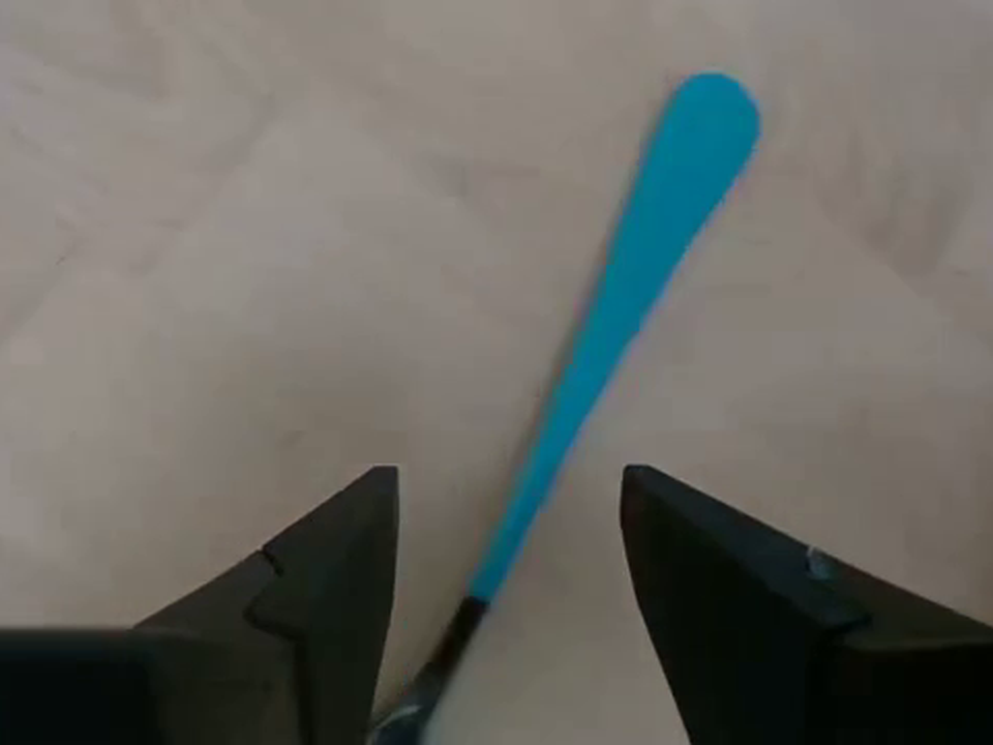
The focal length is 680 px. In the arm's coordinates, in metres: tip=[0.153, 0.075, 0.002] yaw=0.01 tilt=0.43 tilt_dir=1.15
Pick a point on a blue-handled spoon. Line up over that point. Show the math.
Blue-handled spoon: pixel (619, 311)
Going straight down, the gripper lands at: (483, 476)
Error right in the image ≈ 0.026 m
Error up in the image ≈ 0.032 m
Image right, in the arm's axes = (cos(yaw), sin(yaw)) = (cos(0.01), sin(0.01)) = (1.000, 0.010)
Image up, in the arm's axes = (-sin(yaw), cos(yaw)) = (-0.010, 1.000)
Move = error right · image right + error up · image up = 0.026 · (1.000, 0.010) + 0.032 · (-0.010, 1.000) = (0.026, 0.032) m
New position = tip + move = (0.153, 0.075) + (0.026, 0.032) = (0.179, 0.107) m
Distance to move = √(0.026² + 0.032²) = 0.041 m
Lined up before moving (within 0.02 m)? 0.041 ≥ 0.02, so no
